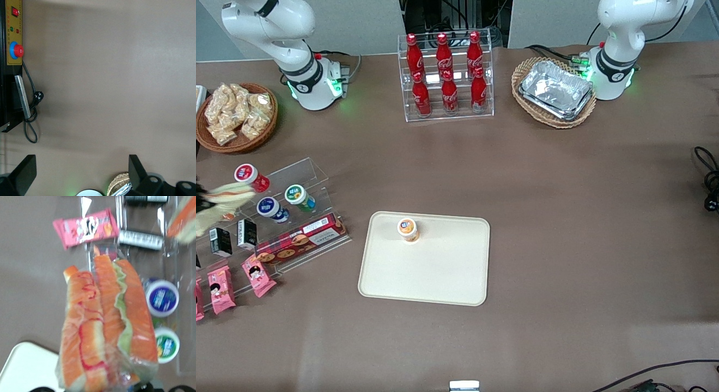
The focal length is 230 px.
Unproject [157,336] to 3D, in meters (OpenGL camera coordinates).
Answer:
(0.097, -0.070, -0.363)

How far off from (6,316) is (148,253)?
13.90 inches

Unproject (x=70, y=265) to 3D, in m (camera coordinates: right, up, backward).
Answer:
(-0.059, 0.065, -0.525)

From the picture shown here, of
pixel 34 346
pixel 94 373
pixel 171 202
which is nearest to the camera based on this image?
pixel 94 373

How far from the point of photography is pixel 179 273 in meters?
0.504

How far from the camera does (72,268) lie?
162 millimetres

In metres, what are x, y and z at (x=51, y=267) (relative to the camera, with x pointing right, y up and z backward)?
(-0.102, 0.059, -0.529)

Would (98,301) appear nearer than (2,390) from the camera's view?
Yes

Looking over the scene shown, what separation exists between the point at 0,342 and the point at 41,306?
0.424ft

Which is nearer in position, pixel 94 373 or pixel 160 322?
pixel 94 373

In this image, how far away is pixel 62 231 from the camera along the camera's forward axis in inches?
17.69

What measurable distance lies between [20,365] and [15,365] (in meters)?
0.012

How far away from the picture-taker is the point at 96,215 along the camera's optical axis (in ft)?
1.442

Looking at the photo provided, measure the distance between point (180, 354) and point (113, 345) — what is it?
496mm

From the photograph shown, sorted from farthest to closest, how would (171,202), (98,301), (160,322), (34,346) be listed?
(34,346), (171,202), (160,322), (98,301)

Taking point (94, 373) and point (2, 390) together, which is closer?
point (94, 373)

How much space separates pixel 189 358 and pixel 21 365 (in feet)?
1.337

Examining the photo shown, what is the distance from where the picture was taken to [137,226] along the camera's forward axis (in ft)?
1.616

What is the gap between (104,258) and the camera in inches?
6.23

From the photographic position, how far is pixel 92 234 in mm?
445

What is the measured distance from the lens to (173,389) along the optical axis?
0.344ft

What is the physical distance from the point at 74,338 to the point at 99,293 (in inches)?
1.26

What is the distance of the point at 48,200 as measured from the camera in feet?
1.649
